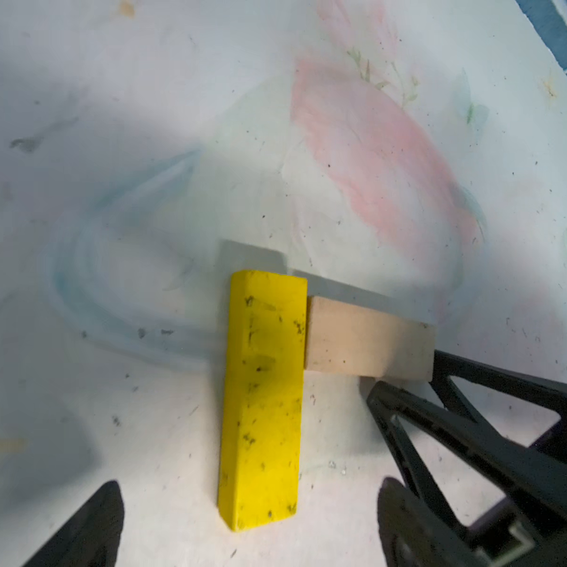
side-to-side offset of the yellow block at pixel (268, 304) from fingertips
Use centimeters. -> right by 0.7 cm
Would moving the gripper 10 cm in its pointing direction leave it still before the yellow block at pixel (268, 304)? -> no
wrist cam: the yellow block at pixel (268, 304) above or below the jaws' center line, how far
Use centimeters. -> up by 3.1 cm
